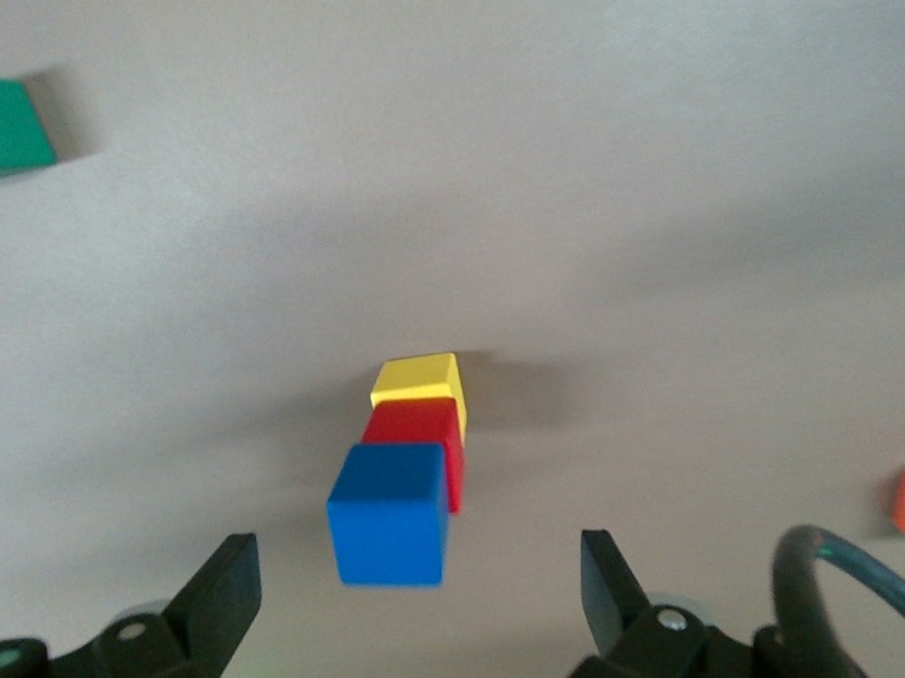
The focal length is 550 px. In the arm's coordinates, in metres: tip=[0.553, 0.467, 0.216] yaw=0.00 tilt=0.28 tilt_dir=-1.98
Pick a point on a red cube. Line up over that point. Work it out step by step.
Red cube: pixel (417, 427)
Where the gripper would land: (472, 313)
Gap right in the picture ≈ -0.024 m
Gap up in the picture ≈ -0.038 m
Picture right, in the arm's axes = (cos(yaw), sin(yaw)) = (cos(0.00), sin(0.00)) = (1.000, 0.000)
Picture up, in the arm's axes = (-sin(yaw), cos(yaw)) = (0.000, 1.000)
Move = gap right × picture right + gap up × picture up = -0.024 × (1.000, 0.000) + (-0.038) × (0.000, 1.000) = (-0.024, -0.038) m
Target = tip + move = (0.553, 0.467) + (-0.024, -0.038) = (0.529, 0.429) m
Distance to move = √((-0.024)² + (-0.038)²) = 0.045 m
Lined up to begin with (within 0.02 m)? 0.045 ≥ 0.02, so no
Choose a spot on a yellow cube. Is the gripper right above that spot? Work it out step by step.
Yellow cube: pixel (419, 377)
Where the gripper would land: (472, 313)
Gap right in the picture ≈ -0.030 m
Gap up in the picture ≈ -0.032 m
Picture right, in the arm's axes = (cos(yaw), sin(yaw)) = (cos(0.00), sin(0.00)) = (1.000, 0.000)
Picture up, in the arm's axes = (-sin(yaw), cos(yaw)) = (0.000, 1.000)
Move = gap right × picture right + gap up × picture up = -0.030 × (1.000, 0.000) + (-0.032) × (0.000, 1.000) = (-0.030, -0.032) m
Target = tip + move = (0.553, 0.467) + (-0.030, -0.032) = (0.523, 0.435) m
Distance to move = √((-0.030)² + (-0.032)²) = 0.044 m
Lined up (within 0.02 m)? 0.044 ≥ 0.02, so no
